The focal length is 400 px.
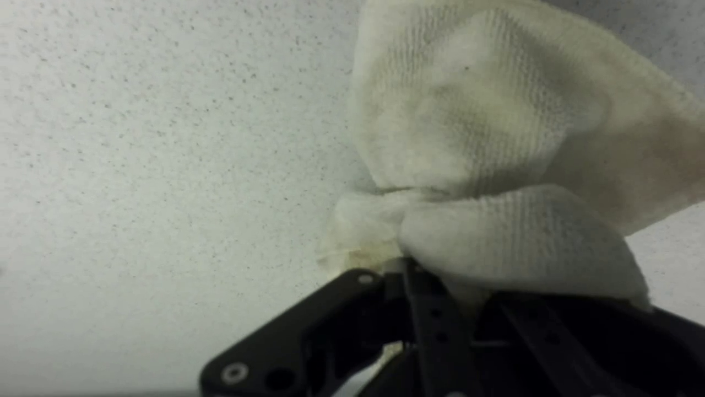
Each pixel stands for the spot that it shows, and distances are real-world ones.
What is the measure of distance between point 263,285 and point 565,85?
0.956ft

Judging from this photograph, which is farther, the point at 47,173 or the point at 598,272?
the point at 47,173

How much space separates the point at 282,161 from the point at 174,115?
0.224ft

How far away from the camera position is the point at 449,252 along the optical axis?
0.419 ft

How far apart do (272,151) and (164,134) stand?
0.216 ft

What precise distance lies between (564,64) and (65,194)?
1.040ft

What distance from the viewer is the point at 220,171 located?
0.268 m

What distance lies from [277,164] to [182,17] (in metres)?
0.099

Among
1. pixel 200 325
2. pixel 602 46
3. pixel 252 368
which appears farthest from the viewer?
pixel 200 325

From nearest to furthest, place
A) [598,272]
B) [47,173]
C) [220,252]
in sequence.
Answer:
[598,272] → [47,173] → [220,252]

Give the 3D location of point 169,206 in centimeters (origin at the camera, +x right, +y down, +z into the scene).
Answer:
(-13.3, 0.5, 29.3)

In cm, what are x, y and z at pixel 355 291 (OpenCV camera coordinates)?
(0.0, 2.6, 11.4)

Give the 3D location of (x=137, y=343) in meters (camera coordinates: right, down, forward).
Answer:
(-0.238, 0.159, 0.445)

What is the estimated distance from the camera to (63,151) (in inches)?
10.22

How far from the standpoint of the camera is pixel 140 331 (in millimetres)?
427

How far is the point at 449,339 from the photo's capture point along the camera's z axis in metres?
0.088

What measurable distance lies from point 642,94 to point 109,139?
278 mm

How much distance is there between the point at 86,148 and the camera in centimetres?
25.8

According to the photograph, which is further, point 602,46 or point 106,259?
point 106,259

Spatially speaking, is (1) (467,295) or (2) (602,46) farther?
(2) (602,46)

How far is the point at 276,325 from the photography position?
0.100 m

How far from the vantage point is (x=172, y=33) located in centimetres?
20.5

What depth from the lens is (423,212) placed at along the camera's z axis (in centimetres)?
14.3
